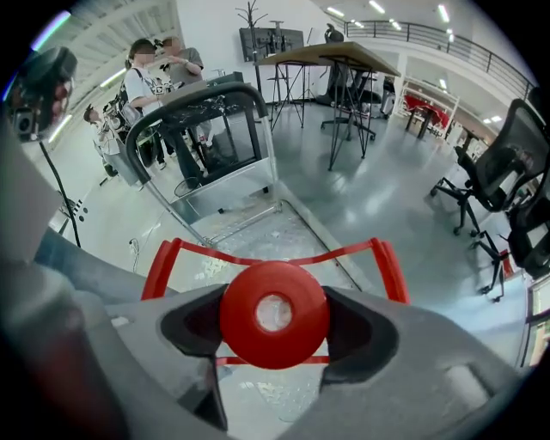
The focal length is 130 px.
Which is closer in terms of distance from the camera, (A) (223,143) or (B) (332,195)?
(B) (332,195)

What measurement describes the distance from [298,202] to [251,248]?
365mm

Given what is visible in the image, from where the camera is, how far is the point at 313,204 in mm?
677

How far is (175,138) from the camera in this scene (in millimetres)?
531

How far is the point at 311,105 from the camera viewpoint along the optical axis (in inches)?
91.32

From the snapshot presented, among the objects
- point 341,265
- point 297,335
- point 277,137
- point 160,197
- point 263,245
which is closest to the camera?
point 297,335

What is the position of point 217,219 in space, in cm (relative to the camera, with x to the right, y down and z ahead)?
(-49.9, -3.3, 106.5)

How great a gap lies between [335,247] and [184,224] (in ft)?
2.32

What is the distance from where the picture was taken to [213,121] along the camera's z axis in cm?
115.4

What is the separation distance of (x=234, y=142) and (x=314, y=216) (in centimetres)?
111.7

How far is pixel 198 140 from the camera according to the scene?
3.983ft

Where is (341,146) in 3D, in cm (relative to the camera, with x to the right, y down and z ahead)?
(62.6, -72.9, 104.2)

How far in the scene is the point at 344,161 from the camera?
89.5 centimetres

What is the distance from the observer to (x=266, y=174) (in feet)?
1.88

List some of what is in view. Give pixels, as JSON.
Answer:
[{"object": "cart handle", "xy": [197, 98]}, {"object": "red cap", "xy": [275, 314]}]

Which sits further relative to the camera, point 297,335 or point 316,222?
point 316,222

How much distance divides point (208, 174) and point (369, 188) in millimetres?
1085

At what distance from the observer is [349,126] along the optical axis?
3.515 feet
